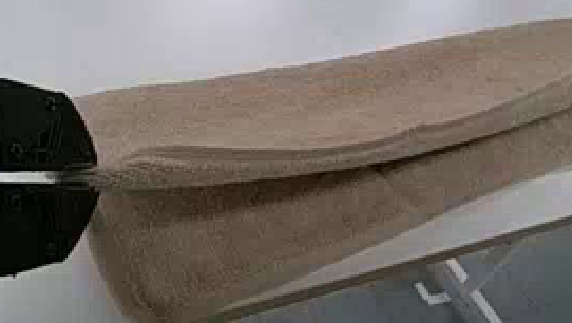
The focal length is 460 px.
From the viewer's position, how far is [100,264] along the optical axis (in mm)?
234

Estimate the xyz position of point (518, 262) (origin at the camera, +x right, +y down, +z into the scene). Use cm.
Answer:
(65.7, 29.0, 134.1)

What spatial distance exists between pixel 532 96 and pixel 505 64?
0.071 meters

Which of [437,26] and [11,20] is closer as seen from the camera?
[11,20]

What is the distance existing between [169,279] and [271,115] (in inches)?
6.02

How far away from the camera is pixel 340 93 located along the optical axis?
14.89 inches

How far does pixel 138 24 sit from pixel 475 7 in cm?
41.6

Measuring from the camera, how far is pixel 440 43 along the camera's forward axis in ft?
1.517

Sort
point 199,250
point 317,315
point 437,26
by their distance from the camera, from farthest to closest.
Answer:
1. point 317,315
2. point 437,26
3. point 199,250

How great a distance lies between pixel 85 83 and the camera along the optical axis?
1.119 feet

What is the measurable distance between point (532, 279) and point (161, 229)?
52.29 inches

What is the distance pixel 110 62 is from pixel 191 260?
8.02 inches

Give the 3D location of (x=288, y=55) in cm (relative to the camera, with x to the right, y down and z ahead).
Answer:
(0.1, -9.7, 42.5)

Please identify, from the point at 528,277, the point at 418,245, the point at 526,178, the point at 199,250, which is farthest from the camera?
the point at 528,277

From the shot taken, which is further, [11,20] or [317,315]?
[317,315]

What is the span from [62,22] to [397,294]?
41.28 inches

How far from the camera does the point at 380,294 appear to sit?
1.185m

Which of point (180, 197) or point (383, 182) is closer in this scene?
point (180, 197)

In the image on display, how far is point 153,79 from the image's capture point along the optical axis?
0.362 meters

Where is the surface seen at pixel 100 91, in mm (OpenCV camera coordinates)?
(-141, -53, 338)

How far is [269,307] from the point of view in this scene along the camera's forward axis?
247 mm

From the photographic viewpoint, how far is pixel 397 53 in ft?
1.428

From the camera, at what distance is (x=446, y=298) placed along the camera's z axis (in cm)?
121.3
